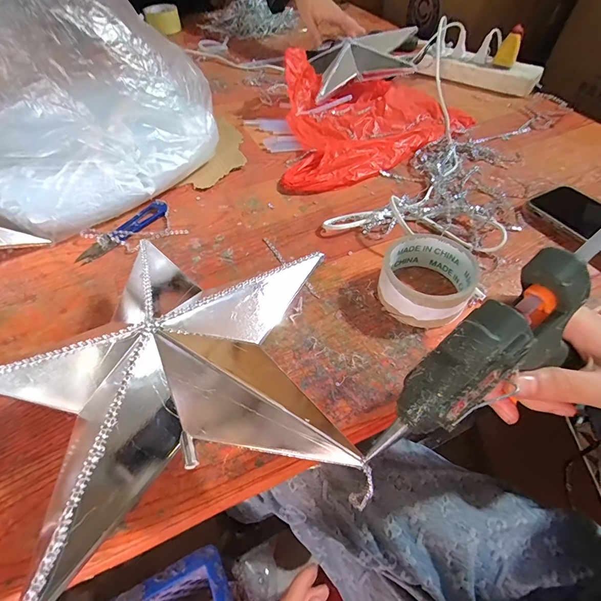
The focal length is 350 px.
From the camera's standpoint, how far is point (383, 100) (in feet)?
1.921

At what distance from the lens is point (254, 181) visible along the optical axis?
0.485m

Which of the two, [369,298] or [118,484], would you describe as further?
[369,298]

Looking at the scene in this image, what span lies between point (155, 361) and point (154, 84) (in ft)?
1.179

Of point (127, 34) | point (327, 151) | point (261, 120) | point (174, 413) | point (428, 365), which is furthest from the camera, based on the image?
point (261, 120)

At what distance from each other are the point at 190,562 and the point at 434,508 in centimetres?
36.9

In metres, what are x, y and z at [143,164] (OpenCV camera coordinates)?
(-0.192, -0.166, 0.424)

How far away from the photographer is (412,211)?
0.422 meters

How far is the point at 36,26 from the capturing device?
32.8cm

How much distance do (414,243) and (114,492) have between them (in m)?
0.312

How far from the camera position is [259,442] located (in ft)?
0.610

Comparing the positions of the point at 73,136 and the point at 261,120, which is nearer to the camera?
the point at 73,136

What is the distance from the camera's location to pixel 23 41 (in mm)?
332

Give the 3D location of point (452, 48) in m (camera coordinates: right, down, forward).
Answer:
(0.340, -0.564, 0.779)

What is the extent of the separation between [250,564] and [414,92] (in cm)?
105.7

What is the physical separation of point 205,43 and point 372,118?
1.870 feet

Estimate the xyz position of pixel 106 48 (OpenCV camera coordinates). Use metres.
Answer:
(-0.203, -0.263, 0.365)

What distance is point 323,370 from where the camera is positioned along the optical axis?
0.986 feet

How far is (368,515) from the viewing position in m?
0.294

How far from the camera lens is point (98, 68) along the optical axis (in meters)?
0.364

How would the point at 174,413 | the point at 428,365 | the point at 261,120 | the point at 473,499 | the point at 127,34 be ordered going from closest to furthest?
the point at 428,365
the point at 174,413
the point at 473,499
the point at 127,34
the point at 261,120

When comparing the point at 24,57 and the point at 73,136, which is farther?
the point at 73,136

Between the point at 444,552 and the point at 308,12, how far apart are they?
0.971m
